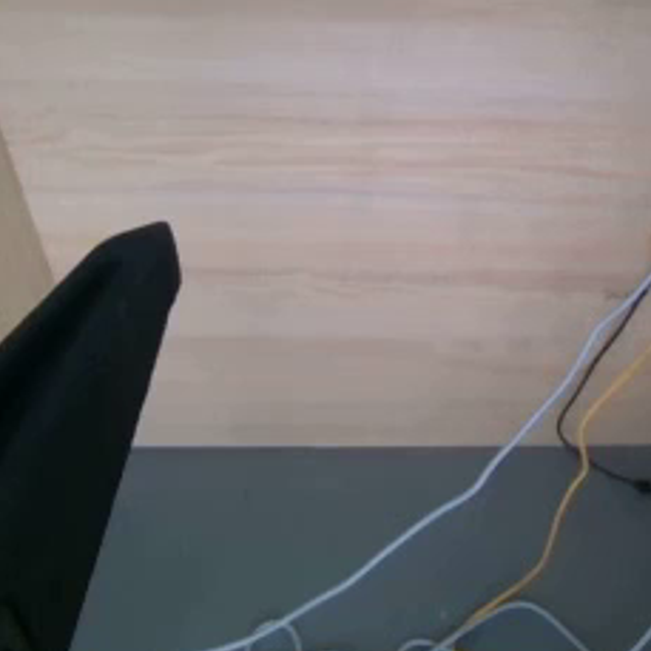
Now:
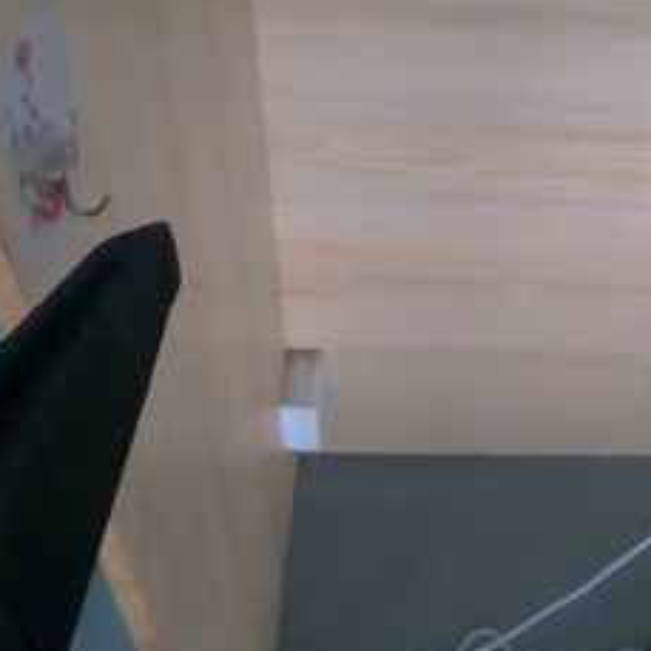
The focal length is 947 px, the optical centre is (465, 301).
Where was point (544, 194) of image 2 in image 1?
[294, 179]
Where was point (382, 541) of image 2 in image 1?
[187, 525]
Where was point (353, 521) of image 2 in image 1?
[161, 506]
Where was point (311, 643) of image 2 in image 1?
[101, 624]
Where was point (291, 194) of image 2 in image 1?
[41, 180]
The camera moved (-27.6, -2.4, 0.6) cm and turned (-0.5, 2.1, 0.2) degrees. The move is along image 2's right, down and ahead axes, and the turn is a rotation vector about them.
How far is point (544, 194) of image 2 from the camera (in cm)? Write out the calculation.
In image 1: (294, 179)
Lens distortion: small
With the camera's turn undone = (294, 179) rotated by (0.5, -2.1, -0.2) degrees = (257, 170)
Disparity in x = 257 − 544 = -287 px
Pixels from centre = 257 − 465 = -208 px
Depth = (focal length × move right − pixels from centre × move ahead) / disparity = (947 × (-27.6) − (-208) × 0.6) / (-287) = (-26137.2 − (-124.8)) / (-287) = -26012.4 / (-287) = 90.6 cm
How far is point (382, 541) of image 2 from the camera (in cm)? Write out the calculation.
In image 1: (187, 525)
Lens distortion: small
With the camera's turn undone = (187, 525) rotated by (0.5, -2.1, -0.2) degrees = (150, 520)
Disparity in x = 150 − 382 = -232 px
Pixels from centre = 150 − 465 = -315 px
Depth = (focal length × move right − pixels from centre × move ahead) / disparity = (947 × (-27.6) − (-315) × 0.6) / (-232) = (-26137.2 − (-189)) / (-232) = -25948.2 / (-232) = 111.8 cm
